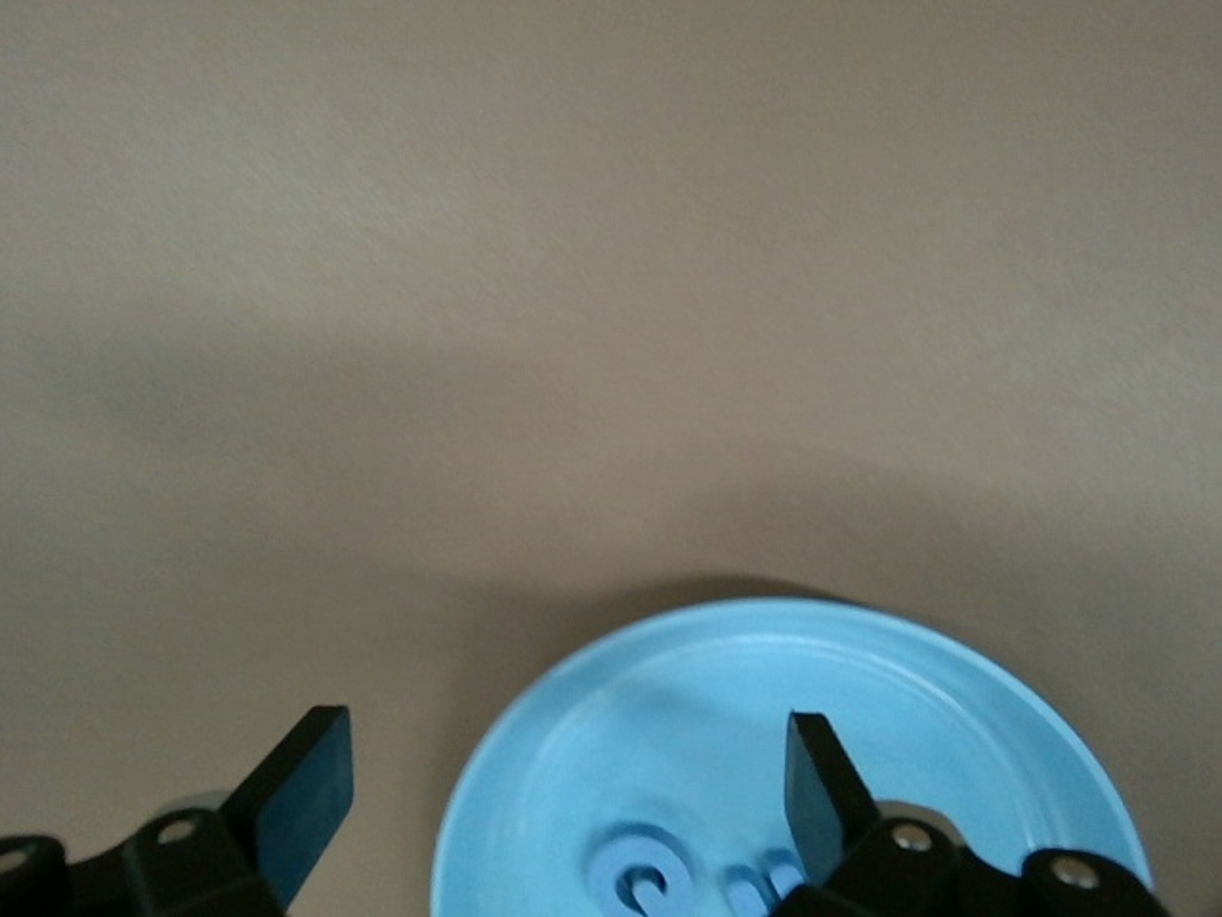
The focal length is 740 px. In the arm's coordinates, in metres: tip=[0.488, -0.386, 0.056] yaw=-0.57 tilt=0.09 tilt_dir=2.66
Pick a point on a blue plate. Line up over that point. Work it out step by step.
Blue plate: pixel (631, 734)
Where the gripper would land: (593, 677)
Offset right in the image ≈ 0.009 m
Offset up in the image ≈ -0.023 m
Image right, in the arm's axes = (cos(yaw), sin(yaw)) = (cos(-0.57), sin(-0.57)) = (0.842, -0.540)
Image up, in the arm's axes = (-sin(yaw), cos(yaw)) = (0.540, 0.842)
Move = offset right · image right + offset up · image up = 0.009 · (0.842, -0.540) + (-0.023) · (0.540, 0.842) = (-0.005, -0.024) m
New position = tip + move = (0.488, -0.386) + (-0.005, -0.024) = (0.483, -0.410) m
Length of the move = √((-0.005)² + (-0.024)²) = 0.025 m
Lined up already (within 0.02 m)? 0.025 ≥ 0.02, so no
